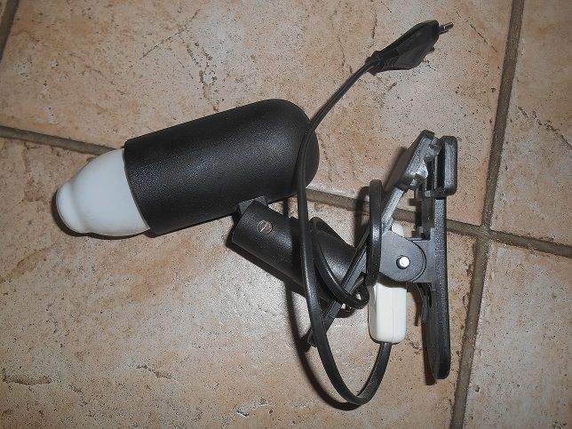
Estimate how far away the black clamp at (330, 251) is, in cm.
24.4
